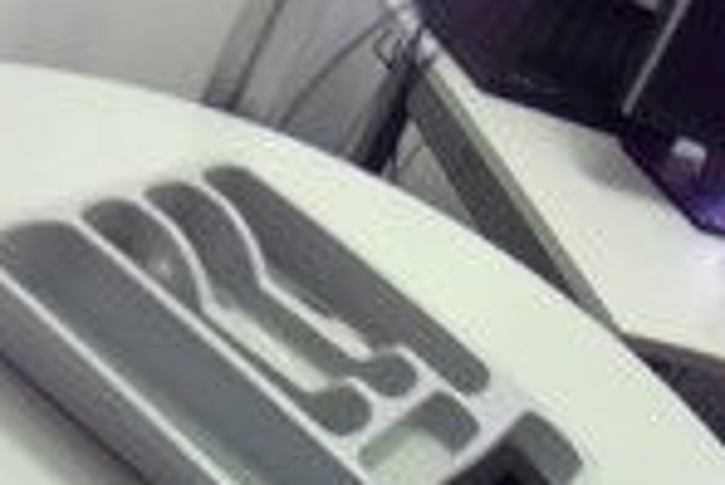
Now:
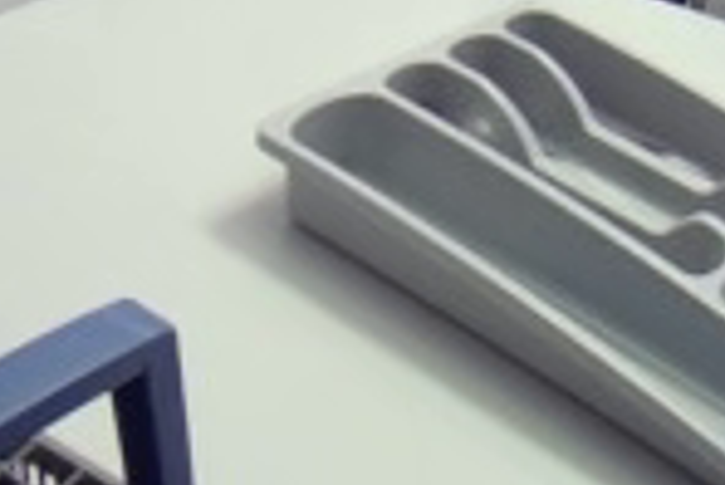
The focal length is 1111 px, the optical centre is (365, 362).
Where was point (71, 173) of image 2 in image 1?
out of view
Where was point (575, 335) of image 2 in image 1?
[215, 477]
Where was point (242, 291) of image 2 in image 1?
out of view
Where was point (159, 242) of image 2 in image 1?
out of view
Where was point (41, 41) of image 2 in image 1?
out of view
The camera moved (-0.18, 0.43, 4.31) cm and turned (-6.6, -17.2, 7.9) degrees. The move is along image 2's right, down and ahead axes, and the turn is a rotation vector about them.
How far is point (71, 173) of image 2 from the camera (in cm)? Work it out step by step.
In image 1: out of view, so can't triangulate
Depth: about 63.0 cm
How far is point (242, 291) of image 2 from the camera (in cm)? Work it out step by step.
In image 1: out of view, so can't triangulate
Depth: about 57.6 cm
